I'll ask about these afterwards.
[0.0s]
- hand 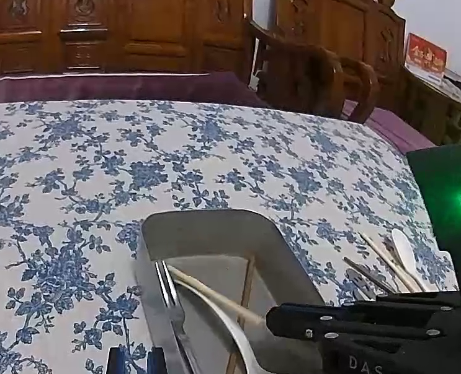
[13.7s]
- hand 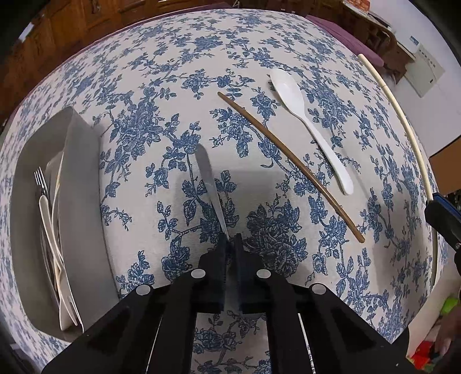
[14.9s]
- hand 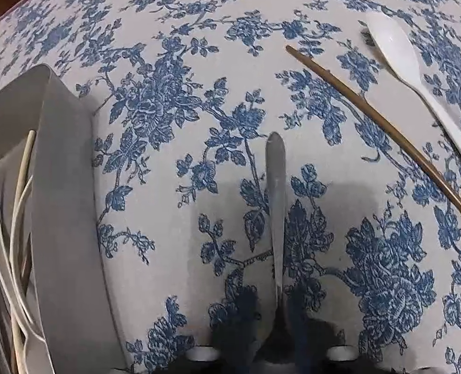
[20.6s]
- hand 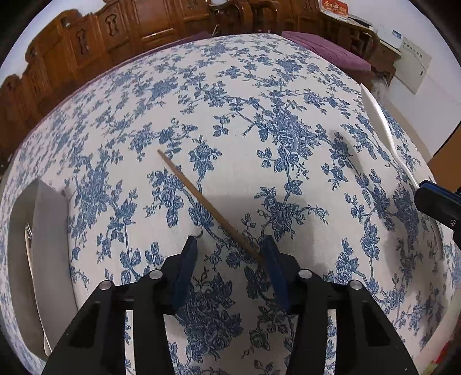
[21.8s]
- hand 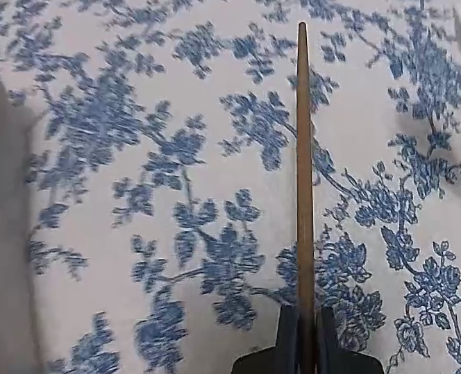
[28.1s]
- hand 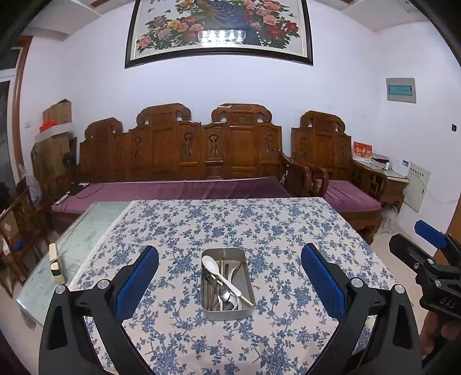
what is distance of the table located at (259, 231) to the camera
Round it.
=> 0.7 m.
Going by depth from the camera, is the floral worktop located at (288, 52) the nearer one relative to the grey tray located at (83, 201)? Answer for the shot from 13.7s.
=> Nope.
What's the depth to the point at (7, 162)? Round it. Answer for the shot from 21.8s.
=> 0.2 m.
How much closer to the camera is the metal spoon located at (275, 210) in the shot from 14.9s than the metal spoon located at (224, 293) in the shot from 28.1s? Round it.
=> 0.3 m.
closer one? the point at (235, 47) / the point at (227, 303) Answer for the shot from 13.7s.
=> The point at (227, 303).
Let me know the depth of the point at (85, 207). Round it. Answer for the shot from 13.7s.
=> 0.1 m.
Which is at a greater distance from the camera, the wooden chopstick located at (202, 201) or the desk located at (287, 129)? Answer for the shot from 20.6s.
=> The desk.
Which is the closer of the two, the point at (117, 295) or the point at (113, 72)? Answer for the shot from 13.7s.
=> The point at (117, 295).
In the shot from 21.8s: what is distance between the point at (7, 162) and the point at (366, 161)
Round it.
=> 0.2 m.
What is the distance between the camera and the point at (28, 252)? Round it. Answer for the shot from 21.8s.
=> 0.2 m.
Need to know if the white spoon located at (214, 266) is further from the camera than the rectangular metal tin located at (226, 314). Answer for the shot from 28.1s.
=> Yep.
